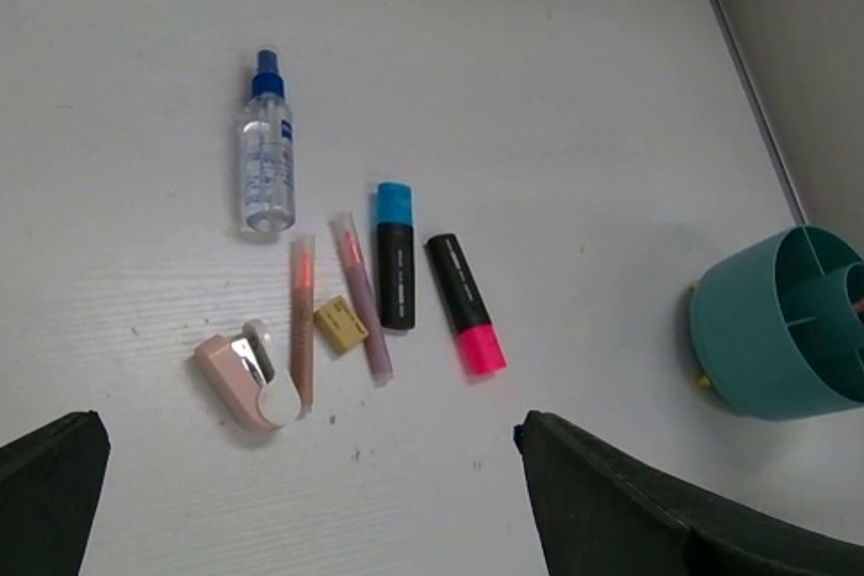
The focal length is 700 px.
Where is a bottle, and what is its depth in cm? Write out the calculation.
Pixel: (266, 131)
Endpoints: (241, 140), (293, 140)
Size in pixels = 293 - 241 = 52 px
True size ~ 3.4 cm
Depth = focal length * true size / size in pixels = 700 * 3.4 / 52 = 45.8 cm
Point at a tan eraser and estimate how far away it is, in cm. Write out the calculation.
Pixel: (337, 321)
Endpoints: (326, 305), (353, 344)
Size in pixels = sqrt((353 - 326)**2 + (344 - 305)**2) = 47 px
True size ~ 3.1 cm
Depth = focal length * true size / size in pixels = 700 * 3.1 / 47 = 46.2 cm
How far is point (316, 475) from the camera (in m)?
0.422
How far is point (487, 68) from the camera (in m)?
0.584
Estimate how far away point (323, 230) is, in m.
0.473
